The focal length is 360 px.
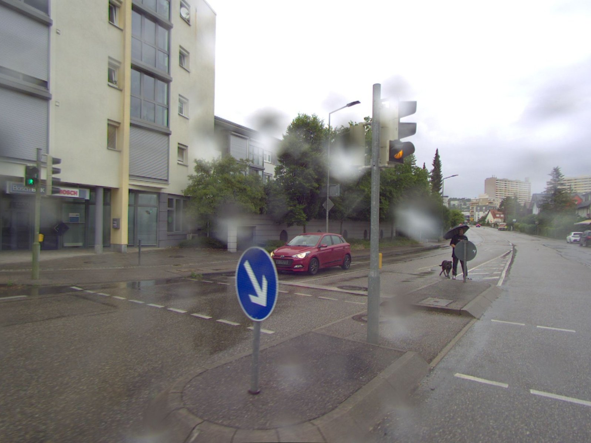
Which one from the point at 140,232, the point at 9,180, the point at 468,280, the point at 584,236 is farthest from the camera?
the point at 584,236

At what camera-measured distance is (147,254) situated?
1645 cm

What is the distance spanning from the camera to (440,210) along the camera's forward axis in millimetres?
50587

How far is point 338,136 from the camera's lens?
16.5ft

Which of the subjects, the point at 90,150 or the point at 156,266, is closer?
the point at 156,266

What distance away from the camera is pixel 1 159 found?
1249cm

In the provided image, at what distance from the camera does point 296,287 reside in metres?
12.6

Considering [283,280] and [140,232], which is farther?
[140,232]

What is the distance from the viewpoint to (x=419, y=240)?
41.6m

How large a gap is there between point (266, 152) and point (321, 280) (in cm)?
3357

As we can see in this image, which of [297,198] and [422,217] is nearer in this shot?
[297,198]

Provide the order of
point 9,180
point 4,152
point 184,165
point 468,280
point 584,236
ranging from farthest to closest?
point 584,236, point 184,165, point 9,180, point 4,152, point 468,280

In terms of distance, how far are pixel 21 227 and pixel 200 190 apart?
812 centimetres

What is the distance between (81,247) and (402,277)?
1489 centimetres

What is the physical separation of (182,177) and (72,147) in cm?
709

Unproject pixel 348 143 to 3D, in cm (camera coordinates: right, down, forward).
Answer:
(72, -102, 498)

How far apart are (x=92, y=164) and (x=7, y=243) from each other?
497cm

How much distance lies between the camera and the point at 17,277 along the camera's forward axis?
987cm

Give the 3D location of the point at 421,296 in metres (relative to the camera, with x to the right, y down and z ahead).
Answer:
(2.72, 1.56, 7.92)

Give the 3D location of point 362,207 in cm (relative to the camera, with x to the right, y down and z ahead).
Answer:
(547, -109, 2990)

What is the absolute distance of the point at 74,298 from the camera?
672 inches

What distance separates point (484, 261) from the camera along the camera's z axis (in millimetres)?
18508

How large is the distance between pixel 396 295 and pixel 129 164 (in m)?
14.3
